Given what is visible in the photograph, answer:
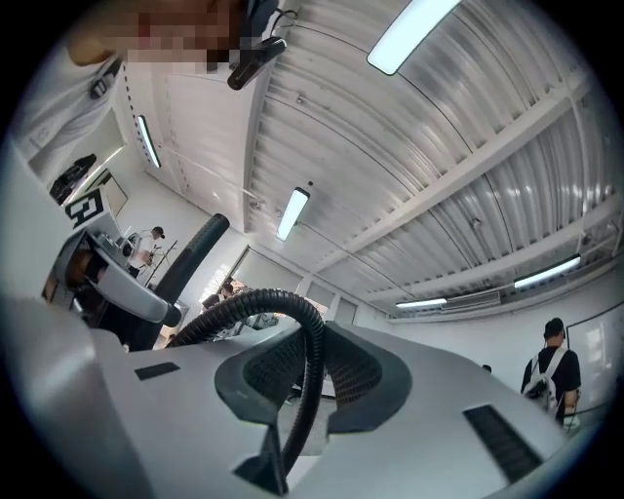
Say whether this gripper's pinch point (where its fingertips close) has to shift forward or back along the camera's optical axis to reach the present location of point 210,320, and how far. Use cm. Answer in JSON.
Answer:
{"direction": "back", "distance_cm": 3.3}

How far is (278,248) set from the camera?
3.50 m

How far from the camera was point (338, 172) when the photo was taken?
148.8 cm

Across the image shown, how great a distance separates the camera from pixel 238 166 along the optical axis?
1841 millimetres

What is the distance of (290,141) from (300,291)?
10.115ft

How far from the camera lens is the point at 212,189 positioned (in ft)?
8.31

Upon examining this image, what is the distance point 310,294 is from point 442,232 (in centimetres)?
305.9

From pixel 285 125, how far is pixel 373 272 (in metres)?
2.86

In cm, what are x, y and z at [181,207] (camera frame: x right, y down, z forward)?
(-337.8, -115.9, 286.4)

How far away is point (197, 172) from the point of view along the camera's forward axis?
2240mm

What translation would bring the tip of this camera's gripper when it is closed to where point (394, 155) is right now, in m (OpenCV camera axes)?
(0.731, -0.953, 1.008)

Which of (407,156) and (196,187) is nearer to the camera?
(407,156)

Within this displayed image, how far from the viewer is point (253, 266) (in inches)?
133.31

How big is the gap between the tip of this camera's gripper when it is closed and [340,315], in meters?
4.13

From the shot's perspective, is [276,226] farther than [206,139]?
Yes

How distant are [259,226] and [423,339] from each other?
16.018 feet

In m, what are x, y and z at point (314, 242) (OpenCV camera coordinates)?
(-0.025, -0.207, 2.818)

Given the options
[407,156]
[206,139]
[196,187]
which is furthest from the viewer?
[196,187]

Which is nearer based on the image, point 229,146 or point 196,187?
point 229,146

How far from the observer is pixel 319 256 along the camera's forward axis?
3.23 m

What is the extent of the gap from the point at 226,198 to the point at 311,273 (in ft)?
8.59

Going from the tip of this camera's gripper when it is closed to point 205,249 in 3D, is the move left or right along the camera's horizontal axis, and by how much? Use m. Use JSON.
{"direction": "left", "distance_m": 0.131}

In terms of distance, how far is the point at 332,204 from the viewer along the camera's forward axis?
1.90 metres

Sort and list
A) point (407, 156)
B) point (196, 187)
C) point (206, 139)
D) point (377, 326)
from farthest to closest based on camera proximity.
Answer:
point (377, 326)
point (196, 187)
point (206, 139)
point (407, 156)

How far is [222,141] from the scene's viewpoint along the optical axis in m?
1.53

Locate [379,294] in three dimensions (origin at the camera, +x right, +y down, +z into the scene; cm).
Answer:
(162.0, 106.2, 347.9)

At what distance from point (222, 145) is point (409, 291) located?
4.17 metres
